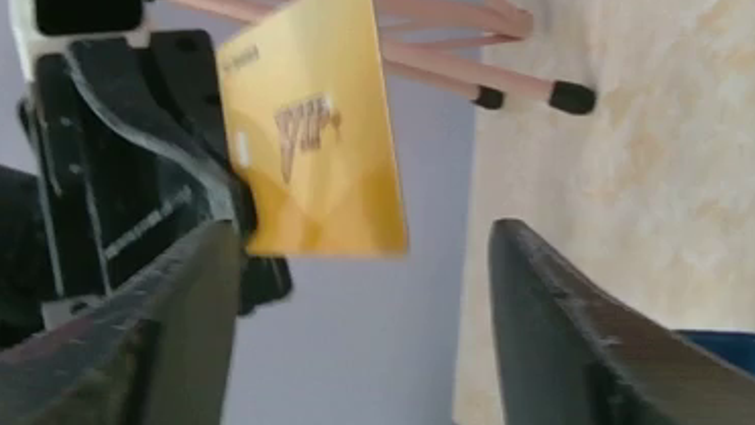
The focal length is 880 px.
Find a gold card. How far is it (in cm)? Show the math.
Position in the image: (300, 66)
Opposite edges: (290, 2), (327, 256)
Apparent span = √((327 − 290)² + (256 − 2)²) = 257 px
Physical span ≈ 5.5 cm
Distance = focal length × physical span / apparent span = 880 × 5.5 / 257 = 18.8 cm
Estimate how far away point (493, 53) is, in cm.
78.4
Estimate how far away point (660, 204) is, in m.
0.45
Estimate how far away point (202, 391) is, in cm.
11.2
